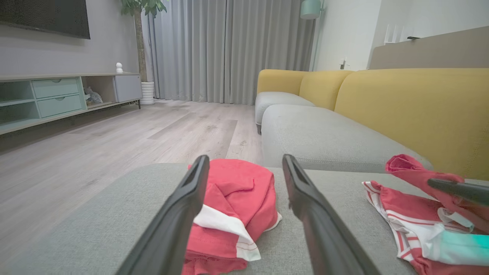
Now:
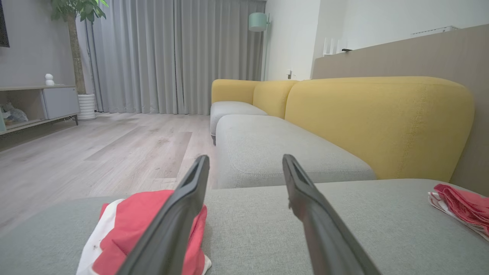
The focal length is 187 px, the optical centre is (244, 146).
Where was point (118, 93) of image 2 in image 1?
[173, 82]
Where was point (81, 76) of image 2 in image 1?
[144, 65]
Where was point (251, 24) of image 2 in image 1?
[304, 11]
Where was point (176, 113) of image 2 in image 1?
[222, 102]
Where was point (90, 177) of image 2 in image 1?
[153, 152]
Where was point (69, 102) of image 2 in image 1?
[134, 88]
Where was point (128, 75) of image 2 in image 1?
[182, 65]
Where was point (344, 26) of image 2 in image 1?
[411, 10]
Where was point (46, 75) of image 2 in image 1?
[117, 64]
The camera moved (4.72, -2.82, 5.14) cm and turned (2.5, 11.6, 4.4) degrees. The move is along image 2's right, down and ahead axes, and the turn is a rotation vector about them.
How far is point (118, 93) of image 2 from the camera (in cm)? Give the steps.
Same point in image 1: (173, 82)
Lens distortion: small
Corrected for the turn = (173, 82) rotated by (-2.5, -11.6, -4.4) degrees = (122, 92)
Shift in x = 122 − 118 = 4 px, too small to triangulate
Estimated depth ≈ 310.3 cm
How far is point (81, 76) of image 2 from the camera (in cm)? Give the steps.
Same point in image 1: (144, 65)
Lens distortion: too large to triangulate
Estimated depth ≈ 239.7 cm
